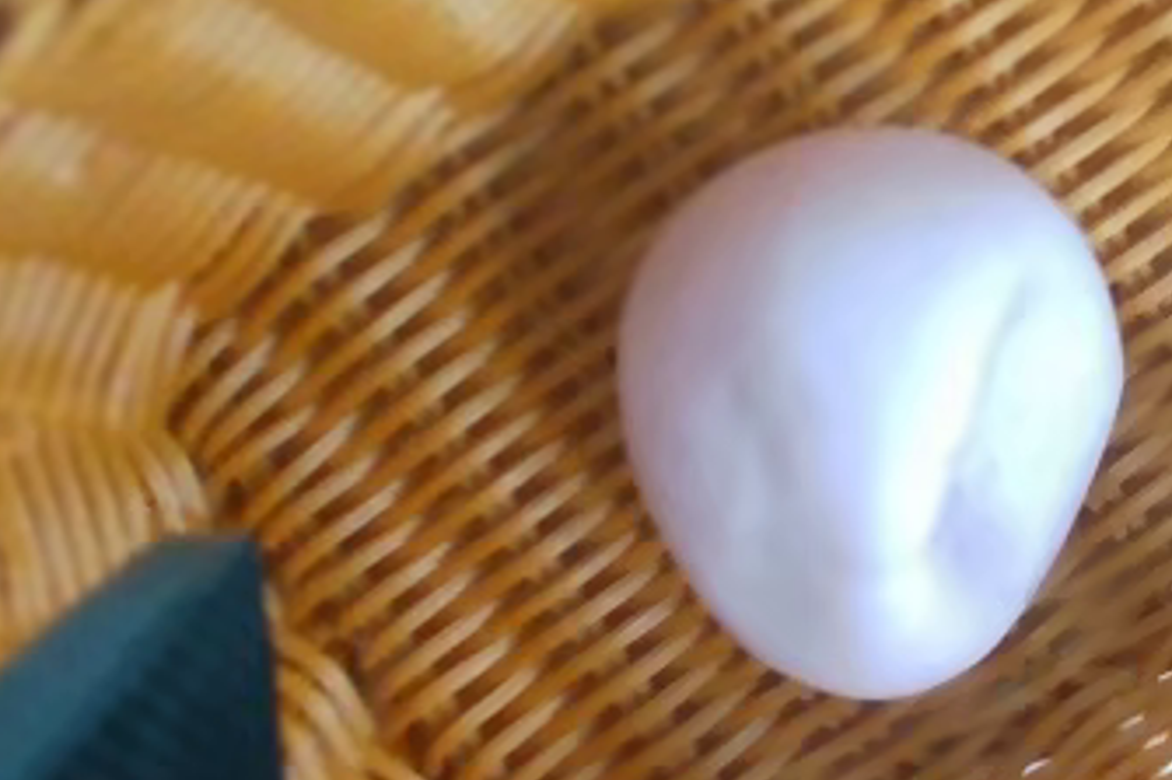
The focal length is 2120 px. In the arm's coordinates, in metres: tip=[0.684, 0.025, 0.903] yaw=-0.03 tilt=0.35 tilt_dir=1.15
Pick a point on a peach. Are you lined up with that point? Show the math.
Peach: pixel (872, 407)
Going straight down, the gripper lands at: (702, 340)
Error right in the image ≈ 0.018 m
Error up in the image ≈ -0.006 m
Image right, in the arm's axes = (cos(yaw), sin(yaw)) = (cos(-0.03), sin(-0.03)) = (1.000, -0.030)
Image up, in the arm's axes = (-sin(yaw), cos(yaw)) = (0.030, 1.000)
Move = error right × image right + error up × image up = 0.018 × (1.000, -0.030) + (-0.006) × (0.030, 1.000) = (0.018, -0.007) m
Goal = tip + move = (0.684, 0.025) + (0.018, -0.007) = (0.702, 0.018) m
Length of the move = √(0.018² + (-0.007)²) = 0.019 m
Lined up (within 0.02 m)? 0.019 < 0.02, so yes
